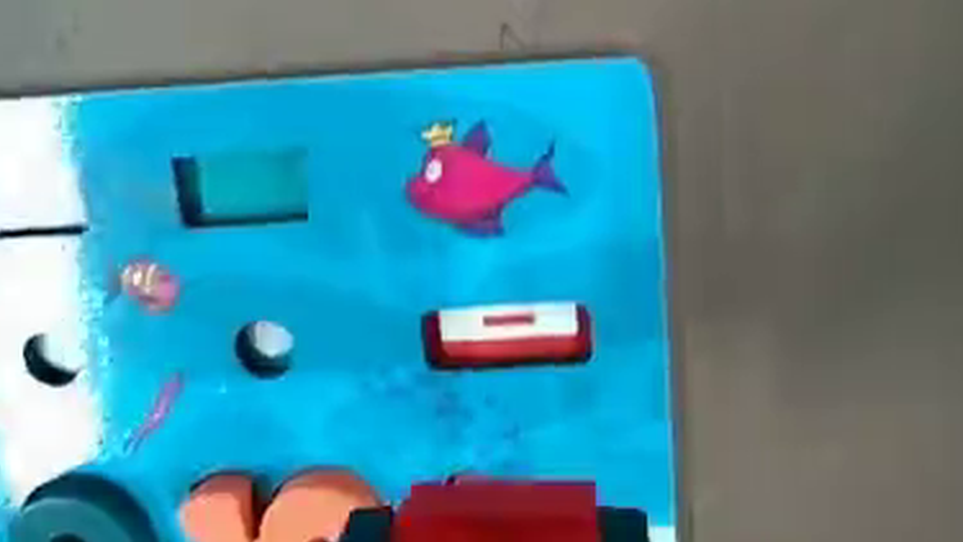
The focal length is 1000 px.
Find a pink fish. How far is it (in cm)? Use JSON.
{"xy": [484, 181], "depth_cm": 19.0}
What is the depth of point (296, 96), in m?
0.187
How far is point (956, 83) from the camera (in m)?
0.186
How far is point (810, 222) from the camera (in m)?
0.193
